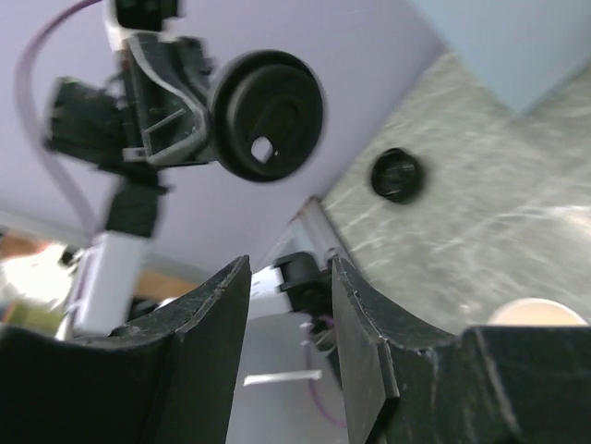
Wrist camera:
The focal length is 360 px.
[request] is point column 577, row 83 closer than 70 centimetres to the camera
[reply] Yes
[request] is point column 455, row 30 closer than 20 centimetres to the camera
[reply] No
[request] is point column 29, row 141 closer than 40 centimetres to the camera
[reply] No
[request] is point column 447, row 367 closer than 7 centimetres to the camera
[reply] Yes
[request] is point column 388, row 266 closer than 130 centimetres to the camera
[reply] Yes
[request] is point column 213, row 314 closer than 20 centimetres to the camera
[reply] Yes
